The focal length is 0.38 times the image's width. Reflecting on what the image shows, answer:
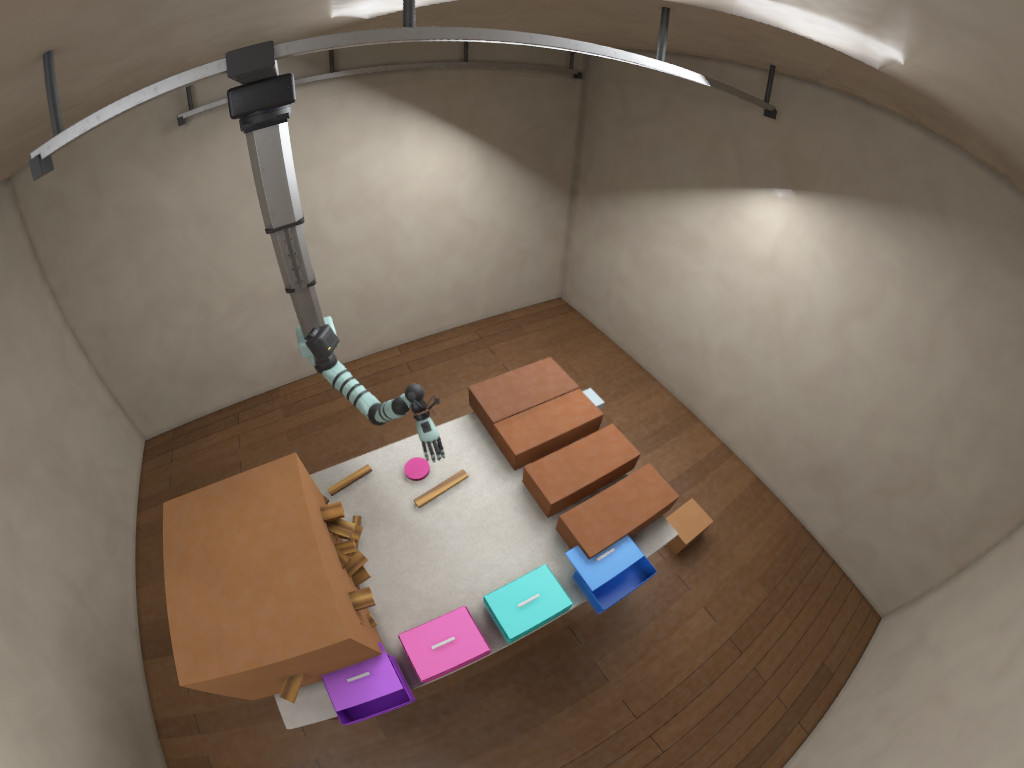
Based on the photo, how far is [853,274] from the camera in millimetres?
1551

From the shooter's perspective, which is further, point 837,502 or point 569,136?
point 569,136

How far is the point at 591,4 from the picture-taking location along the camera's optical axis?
104.9cm

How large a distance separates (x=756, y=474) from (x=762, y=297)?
1405 millimetres

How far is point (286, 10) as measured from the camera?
789 millimetres

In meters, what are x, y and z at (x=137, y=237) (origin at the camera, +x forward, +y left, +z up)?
(1.689, 2.616, 1.023)

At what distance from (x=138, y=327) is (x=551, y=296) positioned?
13.330ft

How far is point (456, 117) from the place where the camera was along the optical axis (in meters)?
2.48

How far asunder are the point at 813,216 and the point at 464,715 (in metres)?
3.36

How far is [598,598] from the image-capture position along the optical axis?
1379mm

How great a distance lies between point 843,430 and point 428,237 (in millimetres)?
3436

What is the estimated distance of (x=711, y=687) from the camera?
1.55m

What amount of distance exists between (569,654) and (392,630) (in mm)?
1079

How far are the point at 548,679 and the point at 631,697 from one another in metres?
0.48

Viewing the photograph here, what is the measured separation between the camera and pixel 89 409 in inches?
68.65

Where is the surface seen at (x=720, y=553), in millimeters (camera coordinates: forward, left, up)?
(2193, -1398, -1137)

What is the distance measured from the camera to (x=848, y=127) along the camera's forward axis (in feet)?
3.94

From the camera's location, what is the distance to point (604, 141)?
2856 mm

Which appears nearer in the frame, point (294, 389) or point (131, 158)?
point (131, 158)

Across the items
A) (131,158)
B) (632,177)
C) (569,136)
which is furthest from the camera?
(569,136)

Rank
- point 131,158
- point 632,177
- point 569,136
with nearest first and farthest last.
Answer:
point 131,158
point 632,177
point 569,136

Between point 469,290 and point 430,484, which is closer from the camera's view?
point 430,484

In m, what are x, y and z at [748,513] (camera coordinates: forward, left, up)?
(2.402, -1.740, -0.953)
